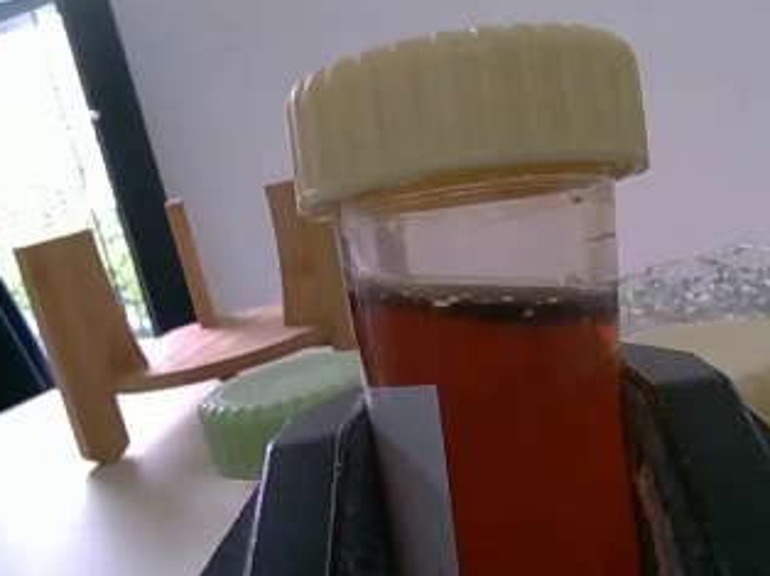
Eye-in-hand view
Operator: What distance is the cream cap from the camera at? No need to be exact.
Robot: 78 mm
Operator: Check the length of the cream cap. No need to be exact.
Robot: 31 mm
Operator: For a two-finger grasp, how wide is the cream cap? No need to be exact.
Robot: 12 mm
